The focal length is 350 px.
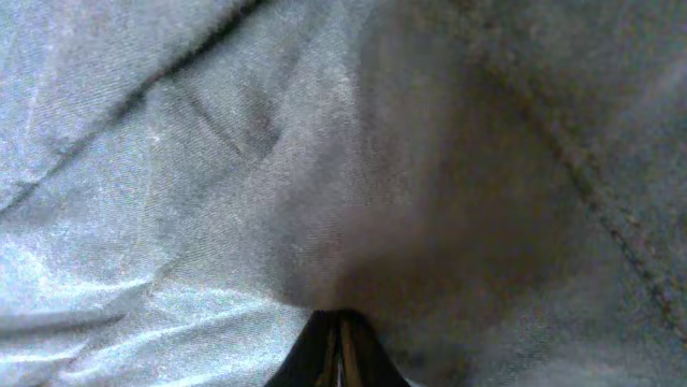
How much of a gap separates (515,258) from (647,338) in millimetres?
32

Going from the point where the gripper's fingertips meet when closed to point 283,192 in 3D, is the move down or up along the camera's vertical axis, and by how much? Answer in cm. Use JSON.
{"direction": "up", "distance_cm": 3.5}

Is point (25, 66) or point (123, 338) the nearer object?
point (25, 66)

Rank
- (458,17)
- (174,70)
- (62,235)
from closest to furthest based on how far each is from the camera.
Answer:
1. (458,17)
2. (174,70)
3. (62,235)

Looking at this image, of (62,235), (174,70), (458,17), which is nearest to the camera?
(458,17)

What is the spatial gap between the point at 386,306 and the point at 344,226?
0.081 feet

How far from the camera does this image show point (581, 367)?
3.22 inches

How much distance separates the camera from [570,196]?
70 millimetres

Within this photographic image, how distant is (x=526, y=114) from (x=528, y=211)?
2.0 cm

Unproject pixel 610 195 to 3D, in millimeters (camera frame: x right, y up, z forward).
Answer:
(53, -1, 68)

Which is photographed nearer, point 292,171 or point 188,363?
point 292,171

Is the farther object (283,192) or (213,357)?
(213,357)

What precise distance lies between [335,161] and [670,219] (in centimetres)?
6.7

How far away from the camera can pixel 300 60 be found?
0.07 meters

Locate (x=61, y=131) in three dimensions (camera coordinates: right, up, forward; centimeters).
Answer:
(-7.8, 1.7, 9.6)

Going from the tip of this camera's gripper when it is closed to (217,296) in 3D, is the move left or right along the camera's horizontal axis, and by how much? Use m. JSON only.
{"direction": "left", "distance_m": 0.036}

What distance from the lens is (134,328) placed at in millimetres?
120

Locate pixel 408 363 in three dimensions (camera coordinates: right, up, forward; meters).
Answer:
(0.019, -0.048, 0.096)

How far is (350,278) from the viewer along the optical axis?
0.09 m

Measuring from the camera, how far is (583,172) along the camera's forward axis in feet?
0.22

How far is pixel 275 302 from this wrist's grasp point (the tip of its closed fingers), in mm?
19

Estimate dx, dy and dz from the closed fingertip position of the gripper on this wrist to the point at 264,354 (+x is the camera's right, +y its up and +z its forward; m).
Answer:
(-0.024, -0.016, 0.015)

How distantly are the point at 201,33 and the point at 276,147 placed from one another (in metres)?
0.03

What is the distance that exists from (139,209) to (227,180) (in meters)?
0.03

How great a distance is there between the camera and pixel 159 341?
0.394ft

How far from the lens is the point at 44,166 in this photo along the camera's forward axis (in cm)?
10.4

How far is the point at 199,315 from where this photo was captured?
0.11 metres
